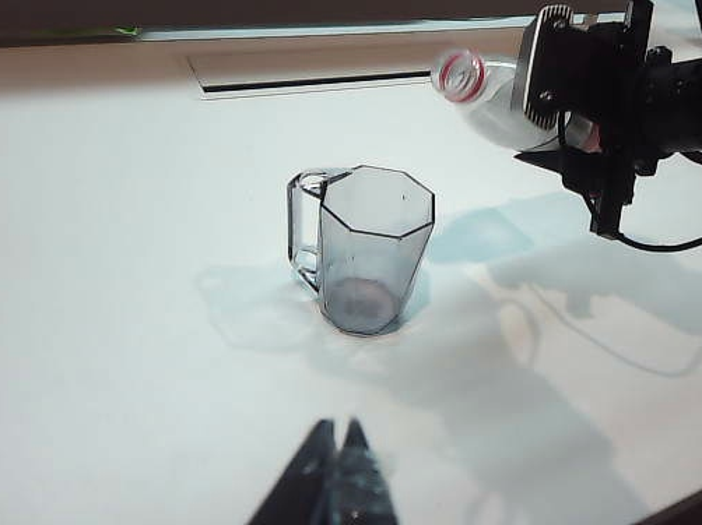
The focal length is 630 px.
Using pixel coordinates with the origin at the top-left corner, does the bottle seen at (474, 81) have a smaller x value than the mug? no
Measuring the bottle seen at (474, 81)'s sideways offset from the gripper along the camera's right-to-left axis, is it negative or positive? negative
